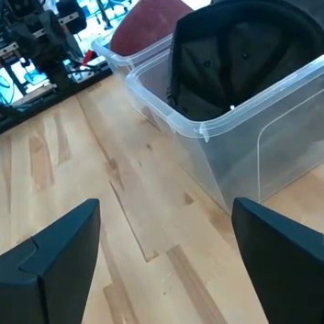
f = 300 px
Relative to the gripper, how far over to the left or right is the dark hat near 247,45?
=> right by 12.0 cm
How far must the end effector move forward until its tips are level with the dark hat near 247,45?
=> about 31.3 cm
